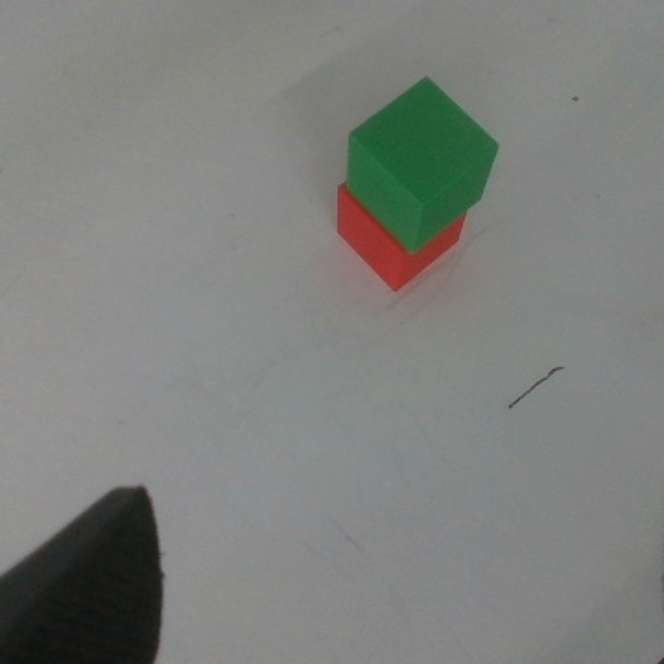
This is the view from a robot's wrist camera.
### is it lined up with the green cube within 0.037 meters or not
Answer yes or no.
Yes

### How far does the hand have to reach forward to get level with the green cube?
Approximately 0.262 meters

